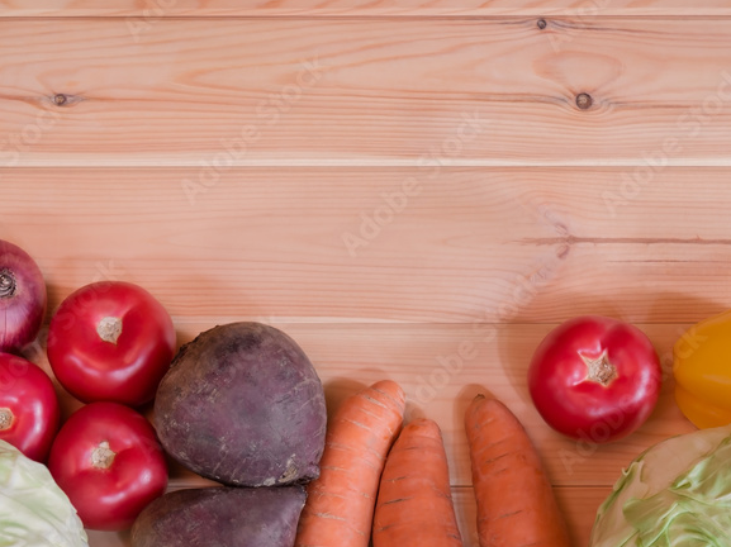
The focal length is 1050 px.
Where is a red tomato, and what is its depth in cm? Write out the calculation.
Position in the image: (594, 379)
Endpoints: (527, 380), (661, 377)
Size in pixels = sqrt((661 - 527)**2 + (380 - 377)**2) = 134 px
True size ~ 7.7 cm
Distance = focal length * true size / size in pixels = 1050 * 7.7 / 134 = 60.3 cm
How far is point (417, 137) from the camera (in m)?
0.66
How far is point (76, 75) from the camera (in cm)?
66.8
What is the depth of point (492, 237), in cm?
65.8
